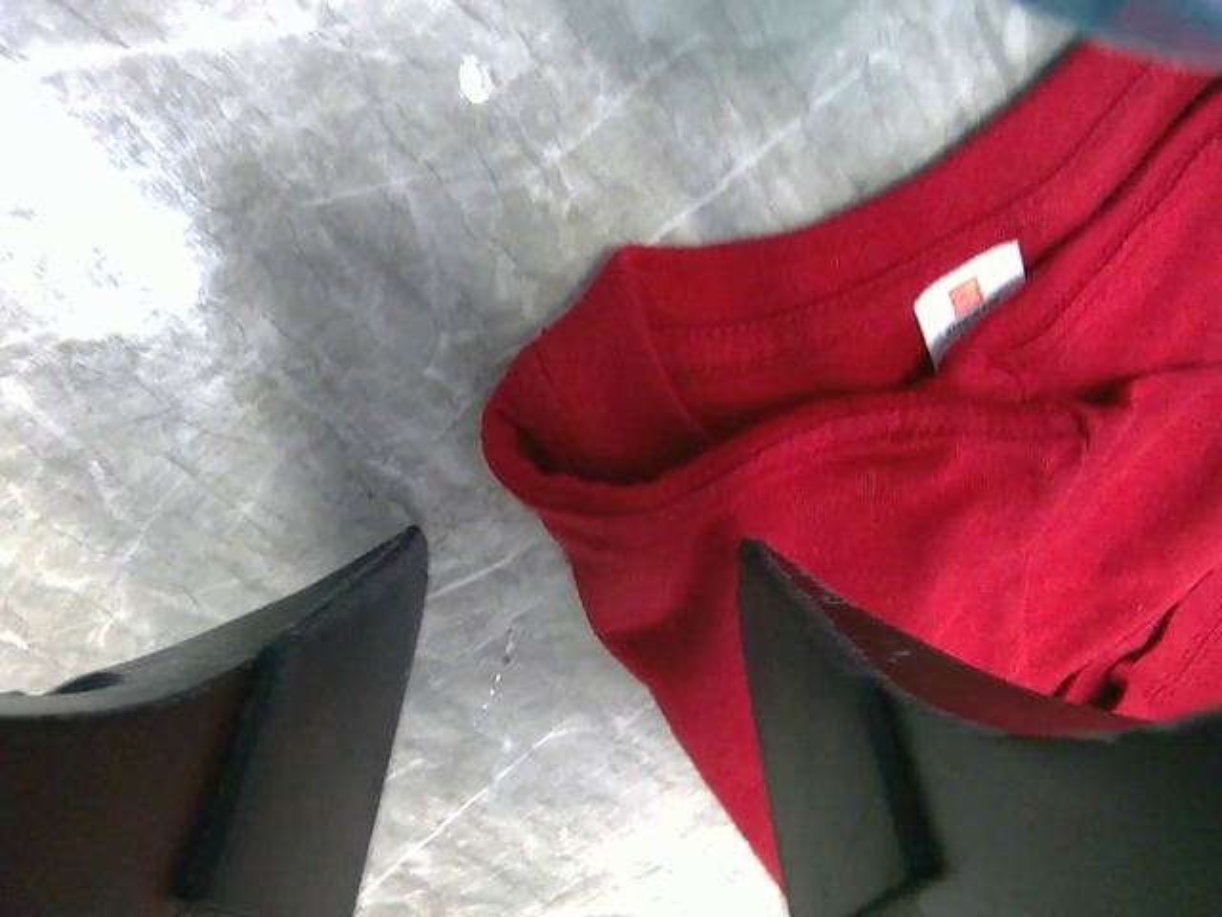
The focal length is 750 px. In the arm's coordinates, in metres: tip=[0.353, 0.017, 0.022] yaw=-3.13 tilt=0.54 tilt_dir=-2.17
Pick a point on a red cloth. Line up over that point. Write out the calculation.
Red cloth: pixel (1016, 501)
Going straight down, the gripper lands at: (578, 552)
Gap right in the image ≈ 0.098 m
Gap up in the image ≈ 0.002 m
Image right, in the arm's axes = (cos(yaw), sin(yaw)) = (cos(-3.13), sin(-3.13)) = (-1.000, -0.012)
Image up, in the arm's axes = (-sin(yaw), cos(yaw)) = (0.012, -1.000)
Move = gap right × image right + gap up × image up = 0.098 × (-1.000, -0.012) + 0.002 × (0.012, -1.000) = (-0.098, -0.003) m
Target = tip + move = (0.353, 0.017) + (-0.098, -0.003) = (0.255, 0.014) m
Distance to move = √((-0.098)² + (-0.003)²) = 0.098 m
Lined up before moving (within 0.02 m)? 0.098 ≥ 0.02, so no
